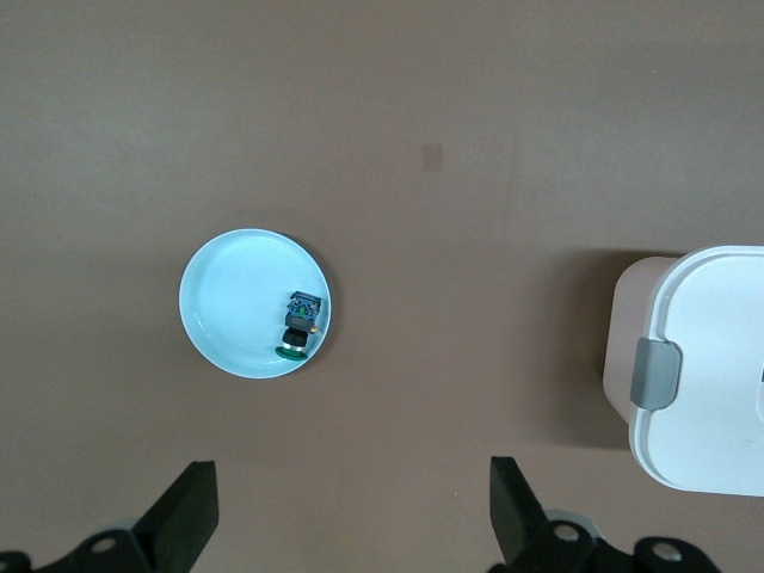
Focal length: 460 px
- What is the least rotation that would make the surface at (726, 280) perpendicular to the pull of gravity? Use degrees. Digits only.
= 2
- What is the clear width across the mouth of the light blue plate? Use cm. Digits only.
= 16.7
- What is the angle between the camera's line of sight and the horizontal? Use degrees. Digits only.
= 80
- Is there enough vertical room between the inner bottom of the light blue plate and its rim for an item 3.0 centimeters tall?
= nope
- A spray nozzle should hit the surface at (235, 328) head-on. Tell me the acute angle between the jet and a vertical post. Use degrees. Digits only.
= 2
